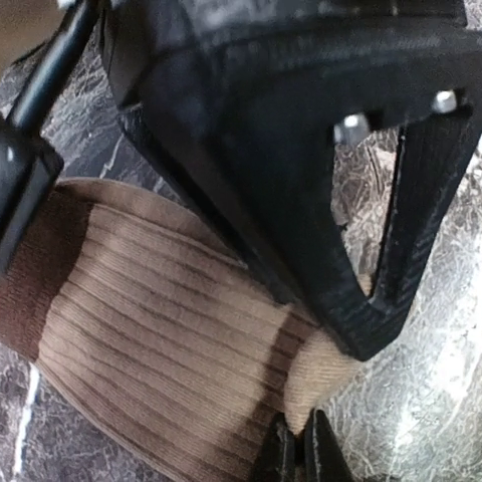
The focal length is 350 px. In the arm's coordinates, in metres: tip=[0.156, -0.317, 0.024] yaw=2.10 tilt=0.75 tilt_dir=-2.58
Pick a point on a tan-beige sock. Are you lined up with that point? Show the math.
Tan-beige sock: at (136, 311)
Spot straight below the gripper: (301, 416)
Error right in the image ~ -0.061 m
Error up in the image ~ 0.036 m
Image right, in the arm's axes = (cos(yaw), sin(yaw)) = (cos(2.10), sin(2.10)) = (-0.505, 0.863)
Image up, in the arm's axes = (-sin(yaw), cos(yaw)) = (-0.863, -0.505)
Move = error right * image right + error up * image up = -0.061 * (-0.505, 0.863) + 0.036 * (-0.863, -0.505) = (0.000, -0.071) m
Target = tip + move = (0.156, -0.317) + (0.000, -0.071) = (0.156, -0.388) m
Length of the move = sqrt(0.000**2 + (-0.071)**2) = 0.071 m
Lined up (within 0.02 m)? 0.071 >= 0.02, so no
